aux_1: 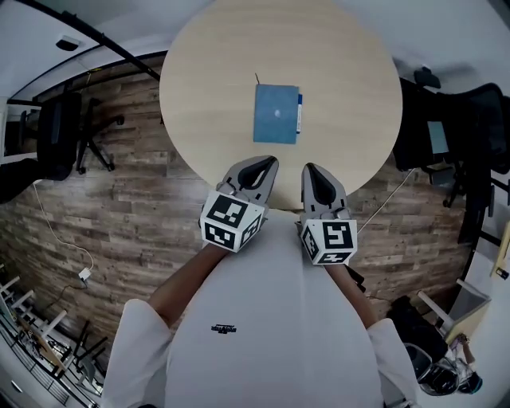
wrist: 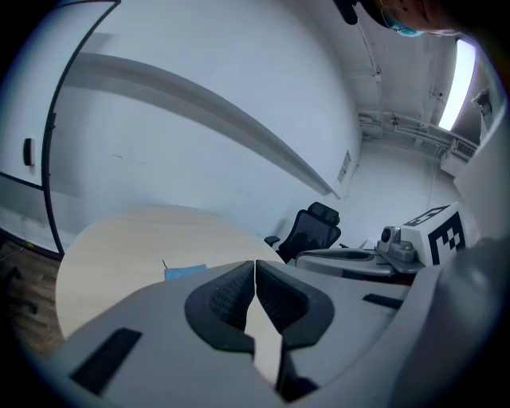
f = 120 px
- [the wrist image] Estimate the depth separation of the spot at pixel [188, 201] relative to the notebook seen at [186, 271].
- 50.2cm
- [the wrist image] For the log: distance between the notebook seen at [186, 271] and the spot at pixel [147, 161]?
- 72.9cm
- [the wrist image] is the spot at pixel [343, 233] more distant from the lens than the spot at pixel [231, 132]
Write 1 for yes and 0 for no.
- 1
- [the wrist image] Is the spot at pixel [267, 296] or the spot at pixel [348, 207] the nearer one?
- the spot at pixel [267, 296]
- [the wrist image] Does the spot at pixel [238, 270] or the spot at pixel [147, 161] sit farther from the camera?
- the spot at pixel [147, 161]
